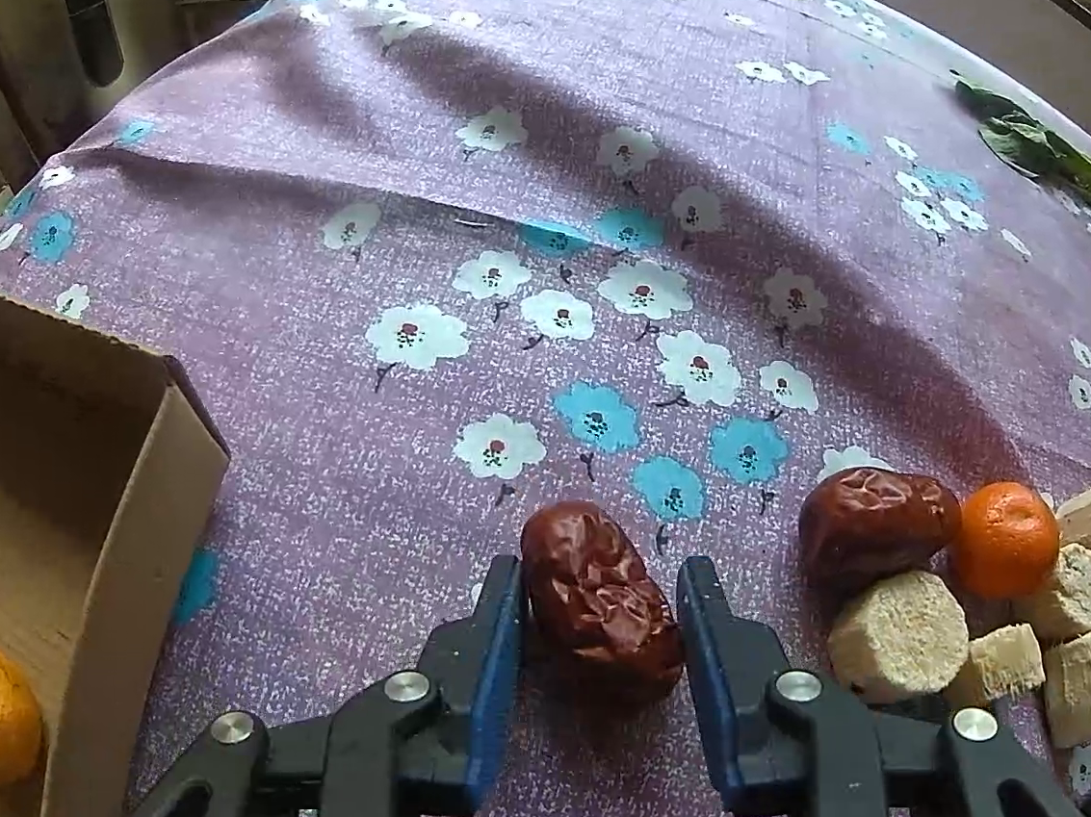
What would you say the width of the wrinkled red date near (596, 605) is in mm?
24 millimeters

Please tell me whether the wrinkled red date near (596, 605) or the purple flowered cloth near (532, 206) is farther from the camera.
The purple flowered cloth

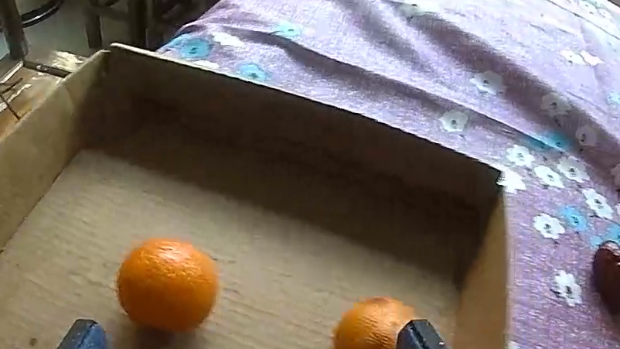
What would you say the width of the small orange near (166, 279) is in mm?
35 millimeters

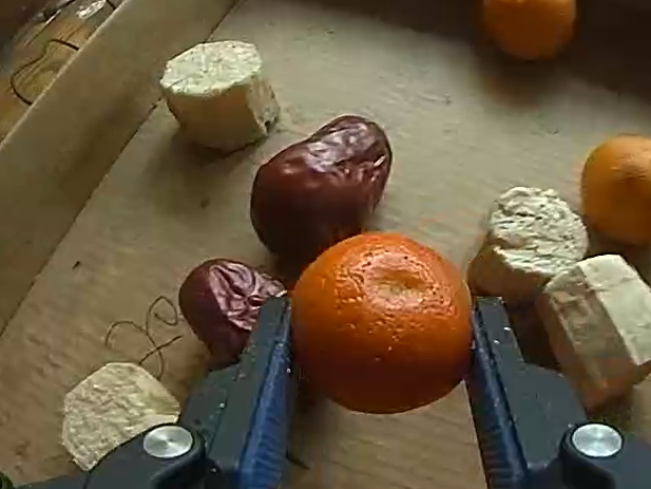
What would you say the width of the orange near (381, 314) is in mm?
31 millimeters

